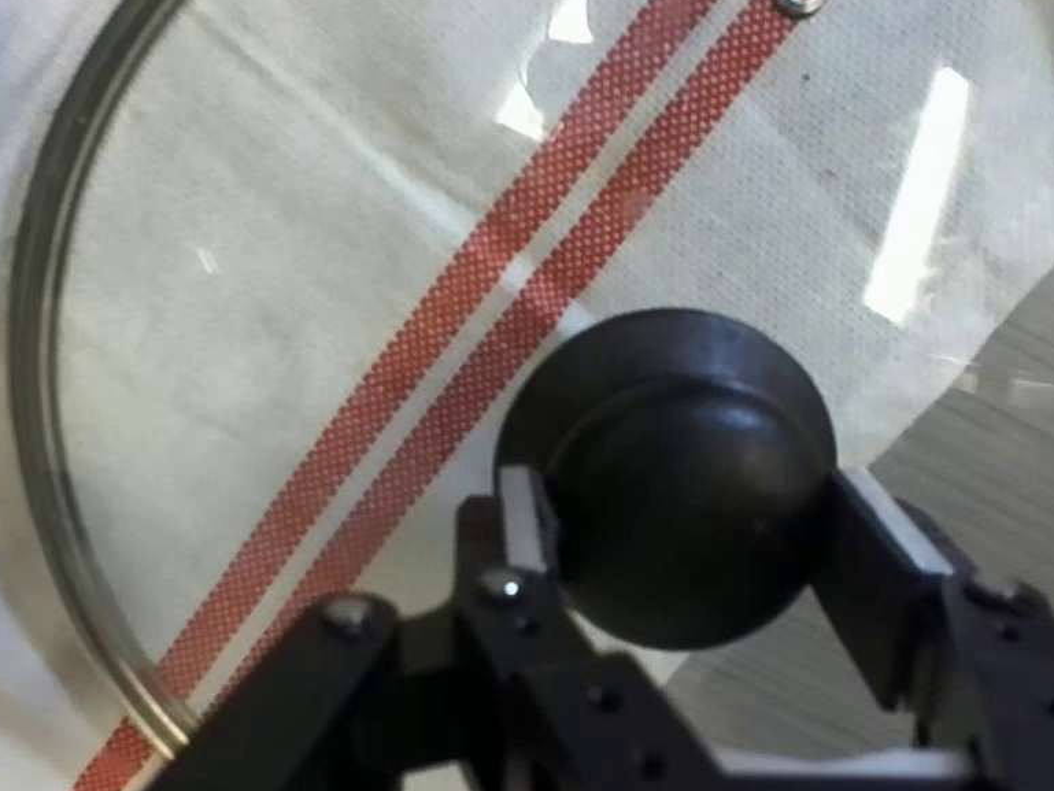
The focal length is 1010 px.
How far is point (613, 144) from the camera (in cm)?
19.6
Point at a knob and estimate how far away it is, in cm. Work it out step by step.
Position in the image: (691, 531)
Edge pixels: (601, 322), (763, 625)
Span in pixels = sqrt((763 - 601)^2 + (625 - 322)^2) = 344 px
Actual span: about 5.8 cm
Distance = focal length * actual span / span in pixels = 1010 * 5.8 / 344 = 17.0 cm
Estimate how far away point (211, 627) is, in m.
0.225
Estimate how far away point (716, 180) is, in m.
0.198
